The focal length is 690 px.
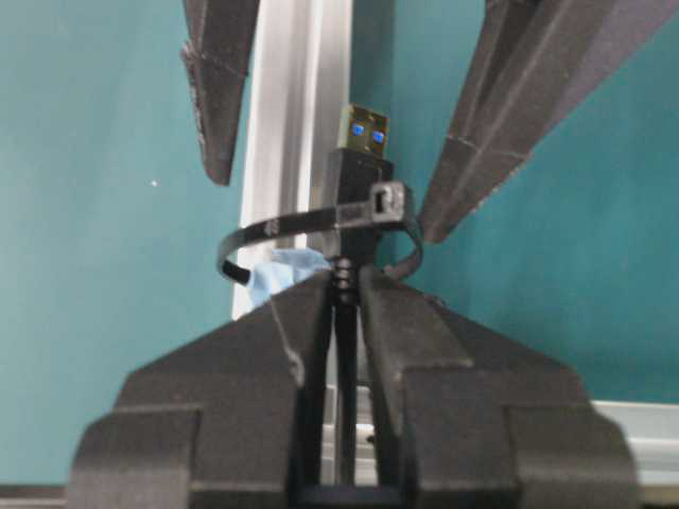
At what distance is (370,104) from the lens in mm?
247

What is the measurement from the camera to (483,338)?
99 mm

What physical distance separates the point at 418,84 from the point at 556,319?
98mm

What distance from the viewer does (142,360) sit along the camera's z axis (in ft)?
0.675

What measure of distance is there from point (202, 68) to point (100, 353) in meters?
0.115

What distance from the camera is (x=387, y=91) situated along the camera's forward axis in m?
0.250

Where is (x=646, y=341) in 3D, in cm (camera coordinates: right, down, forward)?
(10.6, 2.7, 23.4)

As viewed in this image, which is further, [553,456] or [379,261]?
[379,261]

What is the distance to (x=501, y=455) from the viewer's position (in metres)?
0.072

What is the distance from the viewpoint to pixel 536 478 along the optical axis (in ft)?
0.226

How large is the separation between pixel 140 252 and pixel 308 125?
6.6cm

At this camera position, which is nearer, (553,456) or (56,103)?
(553,456)

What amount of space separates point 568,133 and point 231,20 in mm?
176

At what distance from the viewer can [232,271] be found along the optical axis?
16.9 cm

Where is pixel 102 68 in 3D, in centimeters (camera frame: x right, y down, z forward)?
(-7.9, -6.7, 23.5)

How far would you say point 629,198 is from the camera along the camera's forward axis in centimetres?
25.1

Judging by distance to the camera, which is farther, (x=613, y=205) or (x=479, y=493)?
(x=613, y=205)

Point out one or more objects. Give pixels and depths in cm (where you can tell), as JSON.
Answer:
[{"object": "pale bluish fitting", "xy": [281, 273], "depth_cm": 18.4}, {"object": "wire", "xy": [346, 317]}]
